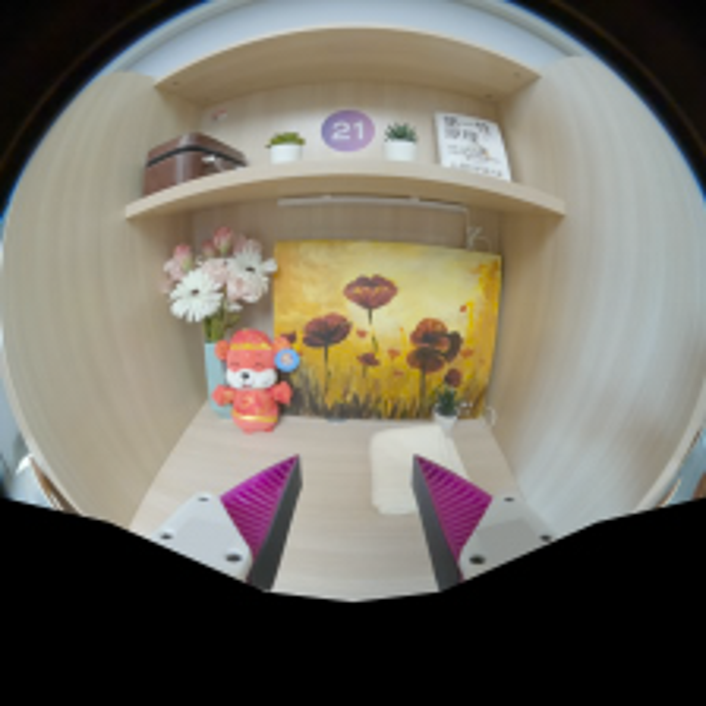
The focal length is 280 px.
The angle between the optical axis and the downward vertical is 63°.
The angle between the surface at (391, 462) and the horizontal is 12°.
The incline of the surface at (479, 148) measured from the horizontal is 82°.
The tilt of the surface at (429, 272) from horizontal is 80°.
